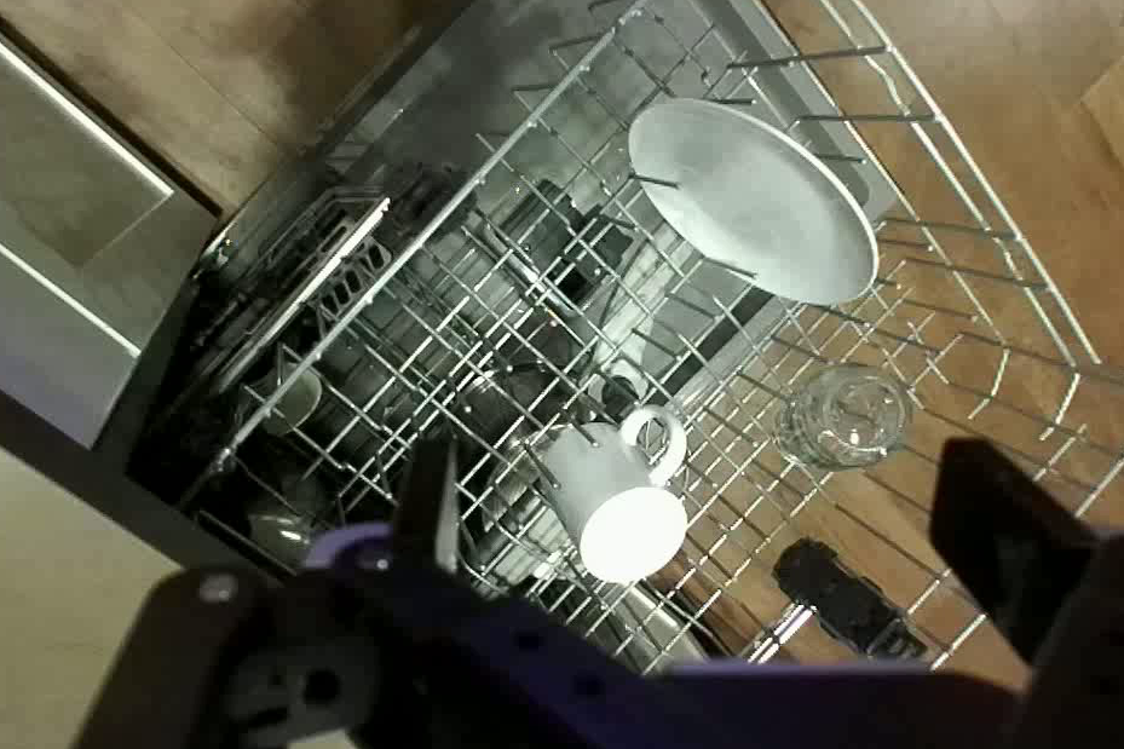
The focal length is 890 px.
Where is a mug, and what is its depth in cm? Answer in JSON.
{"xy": [617, 510], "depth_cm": 62.0}
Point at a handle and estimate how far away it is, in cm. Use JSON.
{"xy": [650, 413], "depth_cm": 67.7}
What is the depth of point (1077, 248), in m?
1.576
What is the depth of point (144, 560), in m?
0.345
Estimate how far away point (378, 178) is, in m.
1.000
